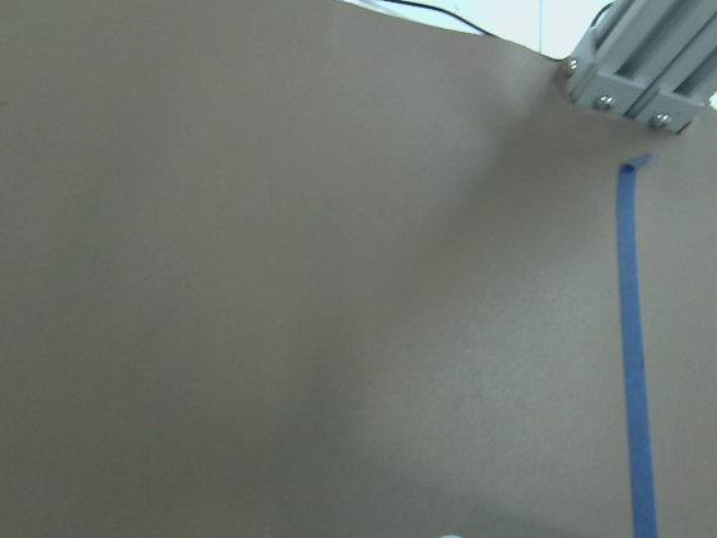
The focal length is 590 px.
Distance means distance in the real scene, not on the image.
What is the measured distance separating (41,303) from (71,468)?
0.06m

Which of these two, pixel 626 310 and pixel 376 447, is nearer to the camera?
pixel 376 447

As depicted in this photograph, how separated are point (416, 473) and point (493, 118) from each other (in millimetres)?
179

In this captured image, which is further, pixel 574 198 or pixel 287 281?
pixel 574 198

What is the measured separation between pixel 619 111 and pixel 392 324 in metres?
0.18

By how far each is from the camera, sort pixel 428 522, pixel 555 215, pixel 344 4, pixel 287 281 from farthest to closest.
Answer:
pixel 344 4
pixel 555 215
pixel 287 281
pixel 428 522

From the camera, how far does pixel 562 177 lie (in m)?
0.29

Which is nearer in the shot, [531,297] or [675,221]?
[531,297]

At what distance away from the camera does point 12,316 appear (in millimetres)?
204

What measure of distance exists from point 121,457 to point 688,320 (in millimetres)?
243

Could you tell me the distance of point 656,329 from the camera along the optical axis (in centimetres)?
26.1

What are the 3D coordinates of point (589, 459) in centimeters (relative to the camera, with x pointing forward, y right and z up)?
(22.6, 8.9, -7.4)

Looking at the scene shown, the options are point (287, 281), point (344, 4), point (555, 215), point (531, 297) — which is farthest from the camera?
point (344, 4)

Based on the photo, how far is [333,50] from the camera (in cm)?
29.4

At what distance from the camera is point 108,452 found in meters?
0.19

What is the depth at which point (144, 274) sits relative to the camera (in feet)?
0.73

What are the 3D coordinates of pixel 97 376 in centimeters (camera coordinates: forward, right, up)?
(20.1, -8.9, -3.7)

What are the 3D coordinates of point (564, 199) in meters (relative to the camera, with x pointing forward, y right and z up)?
(0.283, 0.099, 0.033)

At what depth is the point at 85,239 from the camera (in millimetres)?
223

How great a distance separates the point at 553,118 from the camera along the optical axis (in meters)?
0.31

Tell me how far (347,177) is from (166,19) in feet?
0.38

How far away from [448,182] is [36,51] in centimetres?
18.8

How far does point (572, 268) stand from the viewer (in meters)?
0.27
